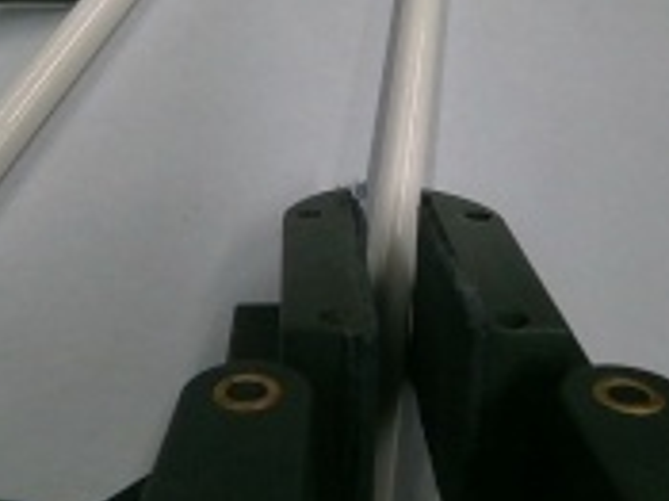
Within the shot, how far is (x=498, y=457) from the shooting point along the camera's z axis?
0.07m

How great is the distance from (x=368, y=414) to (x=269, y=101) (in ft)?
0.21

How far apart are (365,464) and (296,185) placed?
55 millimetres

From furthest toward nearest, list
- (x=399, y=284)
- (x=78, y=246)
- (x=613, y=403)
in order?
(x=78, y=246)
(x=399, y=284)
(x=613, y=403)

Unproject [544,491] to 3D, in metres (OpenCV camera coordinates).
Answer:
(0.018, 0.021, 0.074)

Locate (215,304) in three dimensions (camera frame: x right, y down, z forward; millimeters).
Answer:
(-17, 7, 116)

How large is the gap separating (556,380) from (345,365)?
1.8cm

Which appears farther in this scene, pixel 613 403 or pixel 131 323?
pixel 131 323

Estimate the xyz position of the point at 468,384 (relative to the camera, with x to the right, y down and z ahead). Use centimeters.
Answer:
(1.2, 1.2, 7.5)

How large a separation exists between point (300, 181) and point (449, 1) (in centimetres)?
4.1

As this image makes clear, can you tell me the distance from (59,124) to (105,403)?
1.68 inches

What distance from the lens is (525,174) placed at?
126 millimetres

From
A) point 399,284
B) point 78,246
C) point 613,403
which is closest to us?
point 613,403

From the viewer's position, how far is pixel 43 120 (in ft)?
0.41

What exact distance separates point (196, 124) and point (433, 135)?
36mm

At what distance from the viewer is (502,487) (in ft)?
0.25

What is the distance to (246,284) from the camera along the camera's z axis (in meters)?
0.12

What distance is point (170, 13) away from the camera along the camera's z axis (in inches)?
5.17

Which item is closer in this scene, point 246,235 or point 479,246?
point 479,246

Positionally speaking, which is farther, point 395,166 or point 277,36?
point 277,36

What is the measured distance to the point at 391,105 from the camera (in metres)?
0.13

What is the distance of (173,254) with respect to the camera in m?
0.12

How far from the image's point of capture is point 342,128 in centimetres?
12.7
